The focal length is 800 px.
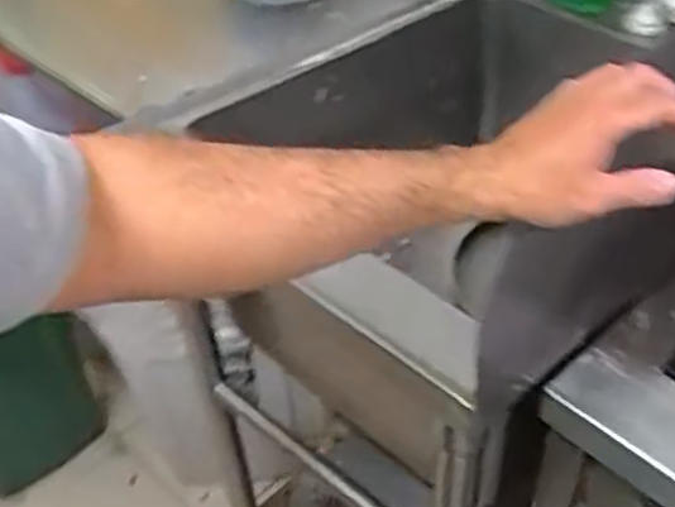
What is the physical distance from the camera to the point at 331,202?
436 millimetres

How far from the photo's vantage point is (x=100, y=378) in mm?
1844

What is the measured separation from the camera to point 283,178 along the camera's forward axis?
430 millimetres

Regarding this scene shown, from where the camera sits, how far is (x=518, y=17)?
1.133 meters

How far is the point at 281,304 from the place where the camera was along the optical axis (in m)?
0.952

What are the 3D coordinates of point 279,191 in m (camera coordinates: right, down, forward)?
(-0.026, -0.030, 0.427)

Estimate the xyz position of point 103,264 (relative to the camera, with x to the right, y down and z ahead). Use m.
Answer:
(-0.110, 0.008, 0.416)

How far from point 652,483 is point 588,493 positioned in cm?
16.5

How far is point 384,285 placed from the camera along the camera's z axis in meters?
0.670

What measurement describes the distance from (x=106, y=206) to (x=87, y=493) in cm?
130.7

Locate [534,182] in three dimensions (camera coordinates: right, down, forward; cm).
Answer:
(11.1, -3.9, 44.7)

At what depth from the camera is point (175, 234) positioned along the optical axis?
0.418 m

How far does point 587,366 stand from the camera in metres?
0.643

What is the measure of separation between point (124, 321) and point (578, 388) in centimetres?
75.4

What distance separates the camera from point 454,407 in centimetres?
58.5
